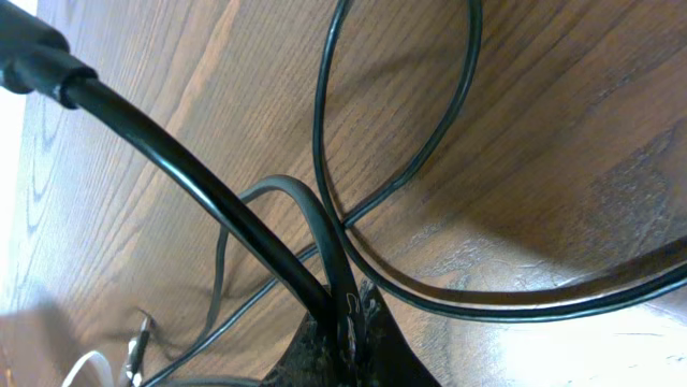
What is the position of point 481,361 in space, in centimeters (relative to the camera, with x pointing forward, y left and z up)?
(13.2, -5.4, -6.4)

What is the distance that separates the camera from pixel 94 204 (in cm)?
36.2

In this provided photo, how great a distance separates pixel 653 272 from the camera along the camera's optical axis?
3.90 inches

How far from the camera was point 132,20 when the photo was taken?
273mm

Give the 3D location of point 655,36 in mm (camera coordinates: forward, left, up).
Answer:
(94, -86, 43)

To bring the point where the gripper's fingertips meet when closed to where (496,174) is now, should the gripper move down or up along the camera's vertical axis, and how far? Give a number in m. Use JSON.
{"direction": "up", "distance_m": 0.041}

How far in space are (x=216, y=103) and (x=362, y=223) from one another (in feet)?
0.411

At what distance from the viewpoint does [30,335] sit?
0.604 metres

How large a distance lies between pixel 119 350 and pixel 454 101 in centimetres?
40.5

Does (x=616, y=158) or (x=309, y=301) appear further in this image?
(x=616, y=158)

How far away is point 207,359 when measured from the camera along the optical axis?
25.4 cm

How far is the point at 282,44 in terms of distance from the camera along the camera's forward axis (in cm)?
17.8

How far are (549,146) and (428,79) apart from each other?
4.9 centimetres

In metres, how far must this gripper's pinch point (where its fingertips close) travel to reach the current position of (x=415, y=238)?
0.060

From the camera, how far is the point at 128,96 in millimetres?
290

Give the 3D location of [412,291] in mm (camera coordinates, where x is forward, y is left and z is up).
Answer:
(146, -30, -42)

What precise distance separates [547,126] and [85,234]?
455mm

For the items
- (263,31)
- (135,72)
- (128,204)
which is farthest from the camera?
(128,204)

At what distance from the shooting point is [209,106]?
221 millimetres

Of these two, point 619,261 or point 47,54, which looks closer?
point 47,54

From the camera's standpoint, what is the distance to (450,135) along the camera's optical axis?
131 mm

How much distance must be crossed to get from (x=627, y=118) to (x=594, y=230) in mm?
34

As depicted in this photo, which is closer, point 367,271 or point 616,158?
point 616,158

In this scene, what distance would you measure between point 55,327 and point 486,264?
0.627m

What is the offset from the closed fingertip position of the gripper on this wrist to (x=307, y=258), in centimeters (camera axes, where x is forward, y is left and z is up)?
(8.6, 1.7, 0.1)

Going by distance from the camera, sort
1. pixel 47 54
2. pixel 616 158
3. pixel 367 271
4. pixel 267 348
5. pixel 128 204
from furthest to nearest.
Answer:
pixel 128 204, pixel 267 348, pixel 367 271, pixel 616 158, pixel 47 54

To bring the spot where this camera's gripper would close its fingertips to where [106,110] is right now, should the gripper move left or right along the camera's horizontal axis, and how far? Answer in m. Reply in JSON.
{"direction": "left", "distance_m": 0.047}
